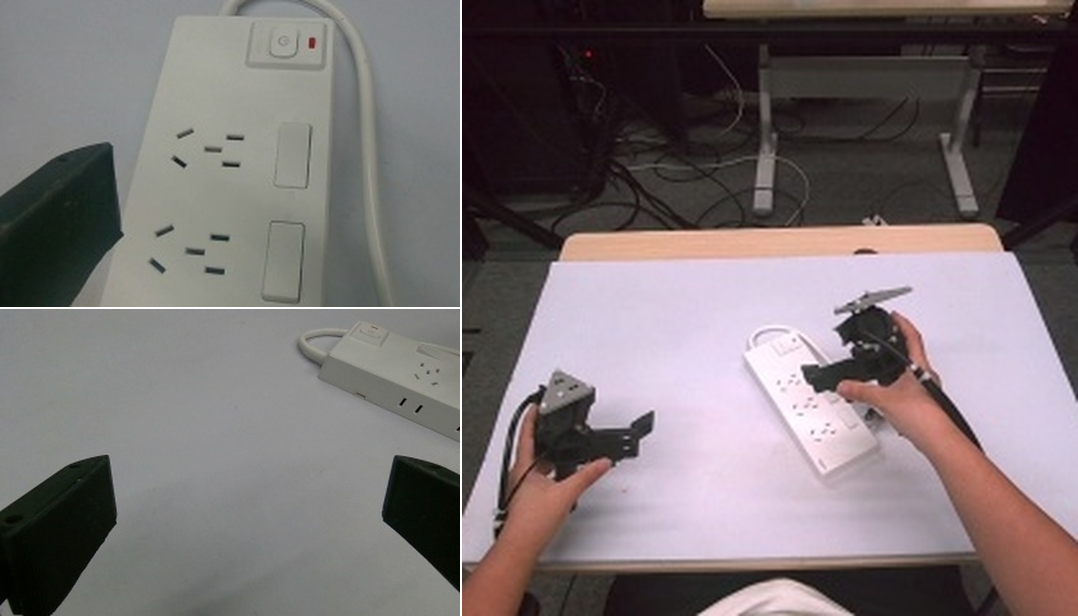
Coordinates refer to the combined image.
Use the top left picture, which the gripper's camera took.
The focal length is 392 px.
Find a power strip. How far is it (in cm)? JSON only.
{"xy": [234, 186], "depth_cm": 16.6}
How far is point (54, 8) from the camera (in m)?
0.26
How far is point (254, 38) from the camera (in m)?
0.20
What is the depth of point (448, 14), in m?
0.22
